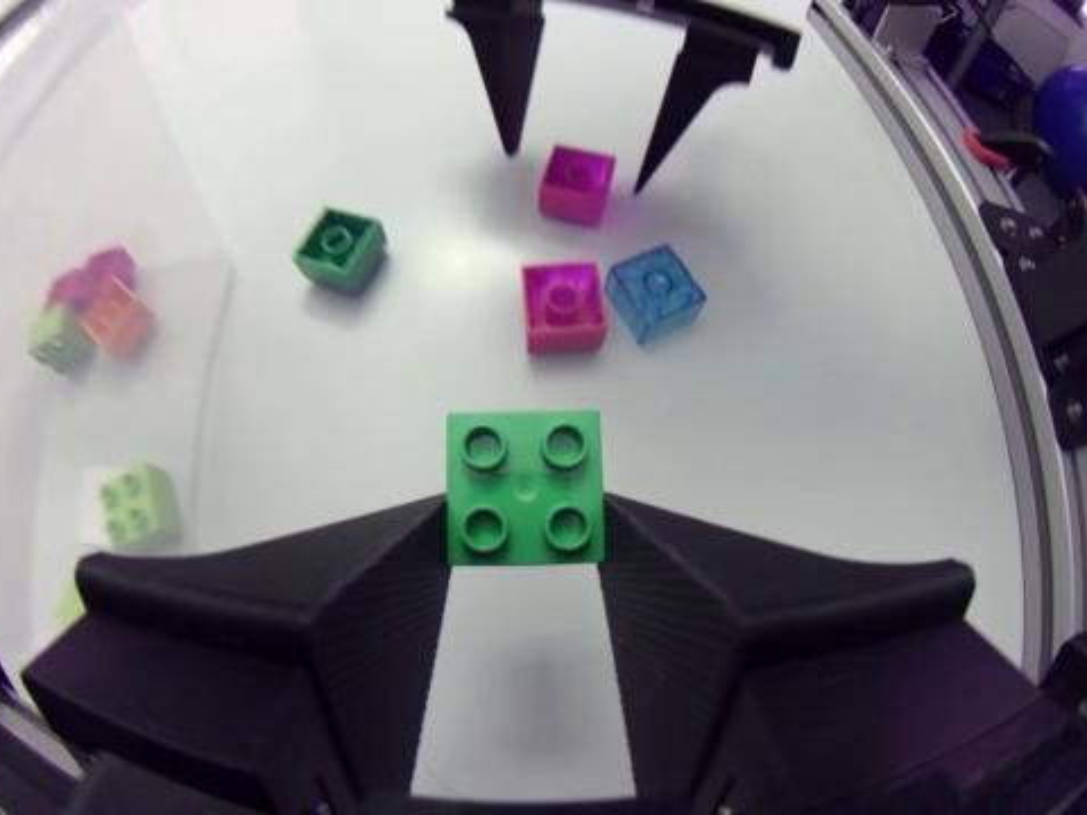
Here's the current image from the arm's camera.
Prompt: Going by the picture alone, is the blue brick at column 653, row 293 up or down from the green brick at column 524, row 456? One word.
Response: up

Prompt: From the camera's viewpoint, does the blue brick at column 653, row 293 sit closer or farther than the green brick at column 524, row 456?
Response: farther

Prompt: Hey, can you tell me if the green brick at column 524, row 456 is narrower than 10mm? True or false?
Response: false

